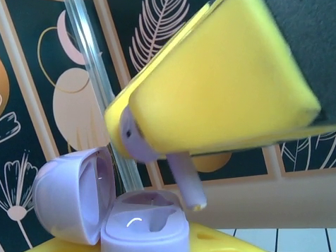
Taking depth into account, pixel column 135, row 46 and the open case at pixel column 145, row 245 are 78.4 cm apart.
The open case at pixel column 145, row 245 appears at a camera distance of 5.4 cm.
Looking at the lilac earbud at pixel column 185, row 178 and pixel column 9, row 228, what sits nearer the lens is the lilac earbud at pixel column 185, row 178.
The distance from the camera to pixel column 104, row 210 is 7.3 cm.
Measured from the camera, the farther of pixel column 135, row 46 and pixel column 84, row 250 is pixel column 135, row 46.
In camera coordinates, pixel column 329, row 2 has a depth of 6.9 cm.
